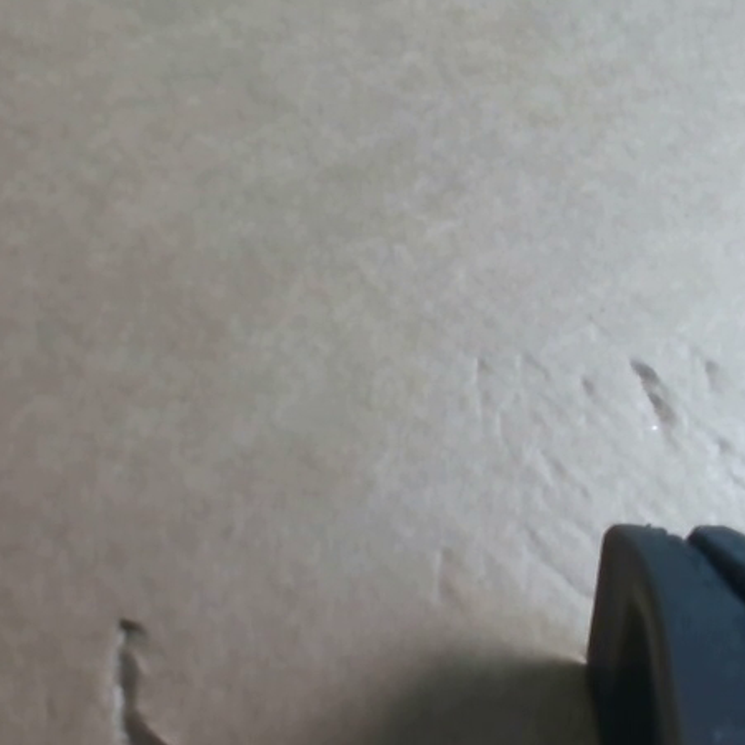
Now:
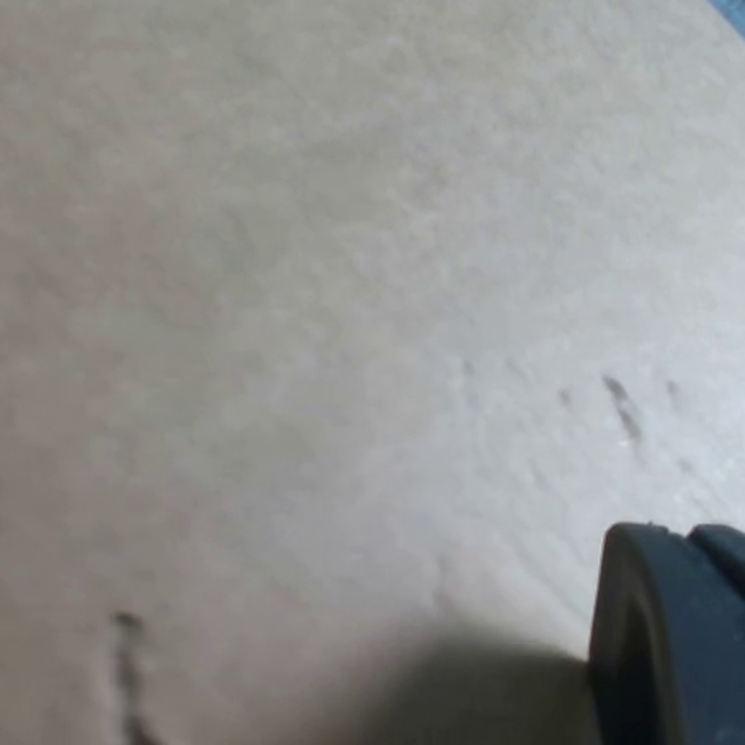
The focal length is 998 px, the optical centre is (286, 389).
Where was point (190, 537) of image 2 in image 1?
[200, 546]
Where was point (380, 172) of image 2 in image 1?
[394, 188]
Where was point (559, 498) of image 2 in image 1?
[579, 485]
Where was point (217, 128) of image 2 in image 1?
[229, 166]
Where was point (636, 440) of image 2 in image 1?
[669, 423]
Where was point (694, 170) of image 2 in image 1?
[741, 144]
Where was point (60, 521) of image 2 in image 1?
[78, 539]
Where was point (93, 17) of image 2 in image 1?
[110, 79]
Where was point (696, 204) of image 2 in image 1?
[742, 178]
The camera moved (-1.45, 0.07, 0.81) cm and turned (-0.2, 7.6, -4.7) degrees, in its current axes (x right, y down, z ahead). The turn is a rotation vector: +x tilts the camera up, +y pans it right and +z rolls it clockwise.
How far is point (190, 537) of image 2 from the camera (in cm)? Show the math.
Same point in image 1: (200, 546)
Lens distortion: small
Corrected for the turn = (200, 546) rotated by (0.2, -7.6, 4.7) degrees = (52, 533)
Disparity in x = 52 − 190 = -138 px
Pixels from centre = 52 − 286 = -234 px
Depth = (focal length × move right − pixels from centre × move ahead) ÷ disparity = (998 × (-1.45) − (-234) × 0.81) ÷ (-138) = (-1447.1 − (-189.54)) ÷ (-138) = -1257.56 ÷ (-138) = 9.1 cm
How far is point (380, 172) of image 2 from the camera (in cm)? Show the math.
Same point in image 1: (394, 188)
Lens distortion: small
Corrected for the turn = (394, 188) rotated by (0.2, -7.6, 4.7) degrees = (278, 190)
Disparity in x = 278 − 380 = -102 px
Pixels from centre = 278 − 286 = -8 px
Depth = (focal length × move right − pixels from centre × move ahead) ÷ disparity = (998 × (-1.45) − (-8) × 0.81) ÷ (-102) = (-1447.1 − (-6.48)) ÷ (-102) = -1440.62 ÷ (-102) = 14.1 cm
